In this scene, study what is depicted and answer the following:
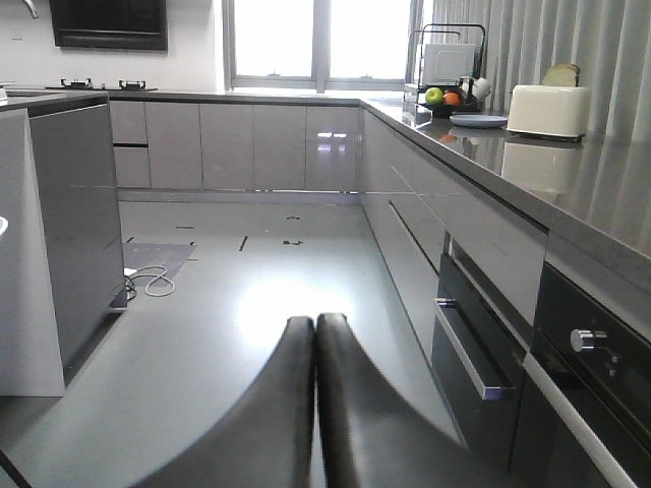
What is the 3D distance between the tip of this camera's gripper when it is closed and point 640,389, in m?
0.637

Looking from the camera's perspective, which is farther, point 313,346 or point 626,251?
point 626,251

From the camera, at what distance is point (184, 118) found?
3773 millimetres

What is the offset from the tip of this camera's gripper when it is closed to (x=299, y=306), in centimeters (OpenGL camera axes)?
(-6.1, -34.5, -210.6)

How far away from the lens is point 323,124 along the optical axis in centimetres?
381.7

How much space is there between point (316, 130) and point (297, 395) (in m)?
3.816

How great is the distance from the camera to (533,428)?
0.872 meters

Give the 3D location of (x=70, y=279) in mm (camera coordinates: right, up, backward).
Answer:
(-793, -187, -1659)

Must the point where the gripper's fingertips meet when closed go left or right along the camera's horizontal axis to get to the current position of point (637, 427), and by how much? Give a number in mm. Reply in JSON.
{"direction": "right", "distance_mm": 389}

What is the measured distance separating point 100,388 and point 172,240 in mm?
1520

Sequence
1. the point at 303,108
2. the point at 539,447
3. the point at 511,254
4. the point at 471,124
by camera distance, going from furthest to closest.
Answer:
1. the point at 303,108
2. the point at 471,124
3. the point at 511,254
4. the point at 539,447

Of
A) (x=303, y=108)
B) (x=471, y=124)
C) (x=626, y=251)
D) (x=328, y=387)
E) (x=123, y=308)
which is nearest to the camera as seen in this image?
(x=328, y=387)

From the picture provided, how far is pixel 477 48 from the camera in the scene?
2.978m

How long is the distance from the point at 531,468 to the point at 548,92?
109.1 cm

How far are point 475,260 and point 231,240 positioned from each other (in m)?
2.115

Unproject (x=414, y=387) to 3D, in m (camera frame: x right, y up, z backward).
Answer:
(0.329, -0.540, -1.643)

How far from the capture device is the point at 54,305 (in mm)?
1547

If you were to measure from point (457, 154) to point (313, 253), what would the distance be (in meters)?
1.697

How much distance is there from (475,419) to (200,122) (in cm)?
311.3

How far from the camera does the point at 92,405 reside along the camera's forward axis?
1544 millimetres

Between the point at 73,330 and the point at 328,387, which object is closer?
the point at 328,387

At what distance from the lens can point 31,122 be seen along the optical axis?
4.635ft

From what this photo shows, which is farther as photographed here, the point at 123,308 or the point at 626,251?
the point at 123,308

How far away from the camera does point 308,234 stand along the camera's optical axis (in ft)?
10.610

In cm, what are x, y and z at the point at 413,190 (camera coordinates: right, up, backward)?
(37.7, 11.8, -189.2)

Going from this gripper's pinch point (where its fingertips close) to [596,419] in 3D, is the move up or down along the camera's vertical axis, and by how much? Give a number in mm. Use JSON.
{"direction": "down", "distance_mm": 233}

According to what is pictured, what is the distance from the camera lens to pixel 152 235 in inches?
124.35
